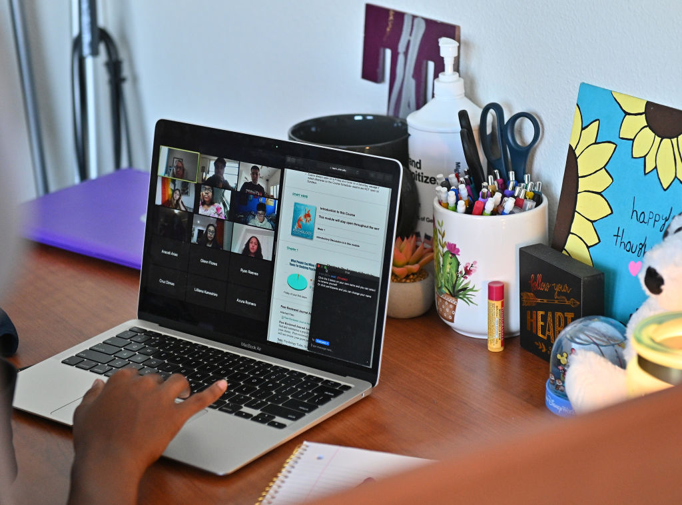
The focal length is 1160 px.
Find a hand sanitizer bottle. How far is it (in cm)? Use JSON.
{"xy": [438, 134], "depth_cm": 111.9}
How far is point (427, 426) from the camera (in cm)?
94.1
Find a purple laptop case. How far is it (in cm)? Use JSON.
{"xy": [94, 218], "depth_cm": 132.5}
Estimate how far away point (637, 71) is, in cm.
100.5
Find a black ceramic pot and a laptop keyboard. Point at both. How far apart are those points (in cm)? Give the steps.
Black ceramic pot: at (367, 142), depth ≈ 123.3 cm
Laptop keyboard: at (213, 366), depth ≈ 101.2 cm
Difference across the image ≈ 25.8 cm
Depth difference = 123.3 - 101.2 = 22.1 cm
Distance = √(difference across the image² + depth difference²) = √(25.8² + 22.1²) = 34.0 cm
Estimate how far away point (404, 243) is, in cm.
110.0
